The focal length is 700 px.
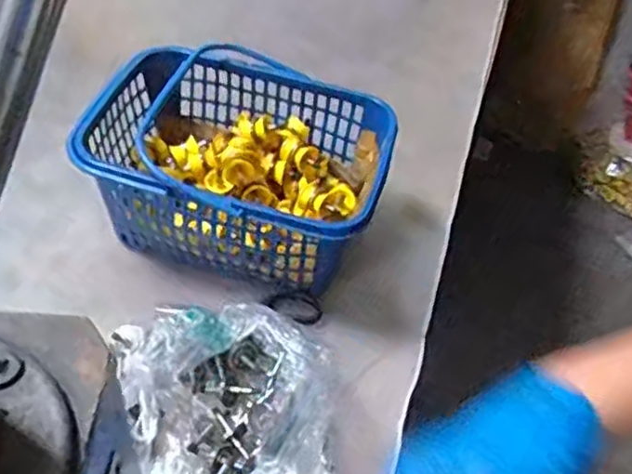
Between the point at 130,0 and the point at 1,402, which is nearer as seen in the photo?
the point at 1,402

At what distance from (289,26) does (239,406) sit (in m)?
0.532

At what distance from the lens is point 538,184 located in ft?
5.272

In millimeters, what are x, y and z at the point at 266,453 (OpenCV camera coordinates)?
(-34, 149, 482)

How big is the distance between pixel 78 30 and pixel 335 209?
0.430 m

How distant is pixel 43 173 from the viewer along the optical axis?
0.657m

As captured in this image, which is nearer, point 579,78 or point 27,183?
point 27,183

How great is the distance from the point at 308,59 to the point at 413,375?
0.446m

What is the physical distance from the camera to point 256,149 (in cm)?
60.3

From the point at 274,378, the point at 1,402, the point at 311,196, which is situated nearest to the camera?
the point at 1,402

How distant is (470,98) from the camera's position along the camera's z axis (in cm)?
82.2

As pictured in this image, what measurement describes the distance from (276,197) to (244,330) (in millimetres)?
141

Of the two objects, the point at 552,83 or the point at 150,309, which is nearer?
the point at 150,309

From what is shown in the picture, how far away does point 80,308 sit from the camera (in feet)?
1.843

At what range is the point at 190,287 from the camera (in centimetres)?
58.0

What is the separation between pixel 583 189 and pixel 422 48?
35.82 inches

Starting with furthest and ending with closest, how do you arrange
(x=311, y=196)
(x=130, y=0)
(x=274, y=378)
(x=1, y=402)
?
(x=130, y=0) → (x=311, y=196) → (x=274, y=378) → (x=1, y=402)

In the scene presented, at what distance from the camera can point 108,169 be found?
1.687ft

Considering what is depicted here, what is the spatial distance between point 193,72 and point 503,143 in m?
1.109

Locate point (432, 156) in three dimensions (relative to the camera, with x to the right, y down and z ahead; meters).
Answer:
(0.124, -0.085, 0.748)

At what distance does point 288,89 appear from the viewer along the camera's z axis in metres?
0.624

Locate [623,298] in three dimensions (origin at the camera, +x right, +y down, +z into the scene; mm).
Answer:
(630, 127, 1452)

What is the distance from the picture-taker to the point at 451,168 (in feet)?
2.400
